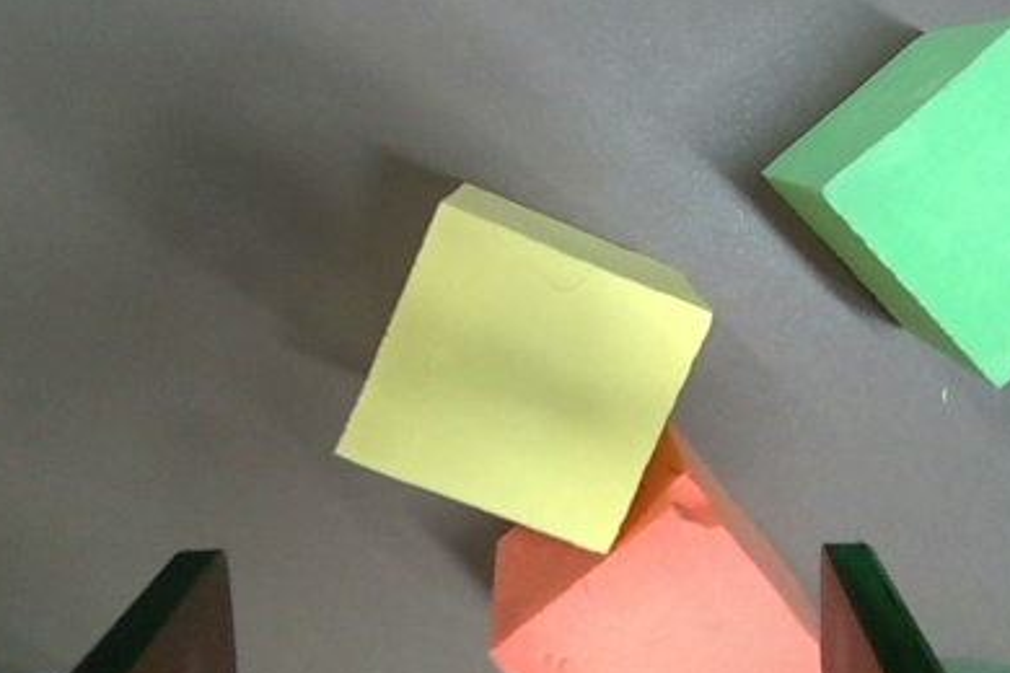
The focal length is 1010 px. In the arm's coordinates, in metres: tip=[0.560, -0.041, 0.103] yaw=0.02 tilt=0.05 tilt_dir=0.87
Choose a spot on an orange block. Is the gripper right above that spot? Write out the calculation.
Orange block: pixel (666, 650)
Spot straight below the gripper: (533, 455)
Offset right in the image ~ 0.028 m
Offset up in the image ~ -0.043 m
Image right, in the arm's axes = (cos(yaw), sin(yaw)) = (cos(0.02), sin(0.02)) = (1.000, 0.020)
Image up, in the arm's axes = (-sin(yaw), cos(yaw)) = (-0.020, 1.000)
Move = offset right * image right + offset up * image up = 0.028 * (1.000, 0.020) + (-0.043) * (-0.020, 1.000) = (0.029, -0.042) m
Target = tip + move = (0.560, -0.041) + (0.029, -0.042) = (0.589, -0.083) m
Distance to move = sqrt(0.029**2 + (-0.042)**2) = 0.051 m
Lined up (within 0.02 m)? 0.051 >= 0.02, so no
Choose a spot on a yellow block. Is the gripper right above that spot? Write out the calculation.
Yellow block: pixel (539, 348)
Spot straight below the gripper: (533, 455)
Offset right in the image ~ 0.002 m
Offset up in the image ~ 0.024 m
Image right, in the arm's axes = (cos(yaw), sin(yaw)) = (cos(0.02), sin(0.02)) = (1.000, 0.020)
Image up, in the arm's axes = (-sin(yaw), cos(yaw)) = (-0.020, 1.000)
Move = offset right * image right + offset up * image up = 0.002 * (1.000, 0.020) + 0.024 * (-0.020, 1.000) = (0.002, 0.024) m
Target = tip + move = (0.560, -0.041) + (0.002, 0.024) = (0.562, -0.017) m
Distance to move = sqrt(0.002**2 + 0.024**2) = 0.024 m
Lined up (within 0.02 m)? 0.024 >= 0.02, so no
